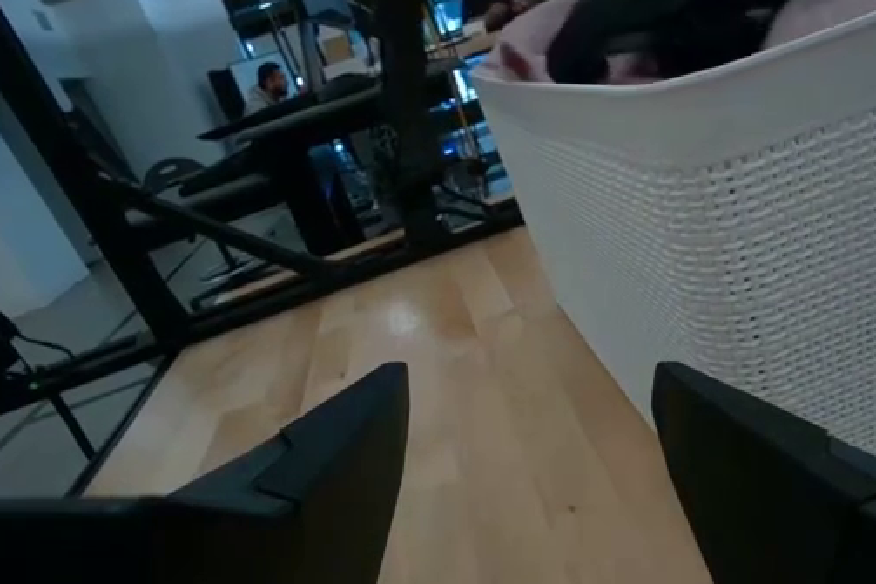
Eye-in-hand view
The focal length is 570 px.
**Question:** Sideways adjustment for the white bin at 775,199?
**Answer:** Close to 7.9 cm right.

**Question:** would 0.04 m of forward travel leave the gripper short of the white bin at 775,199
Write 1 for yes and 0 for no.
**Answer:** 1

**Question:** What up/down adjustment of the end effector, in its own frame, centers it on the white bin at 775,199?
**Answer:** Move the gripper 2.1 cm up.

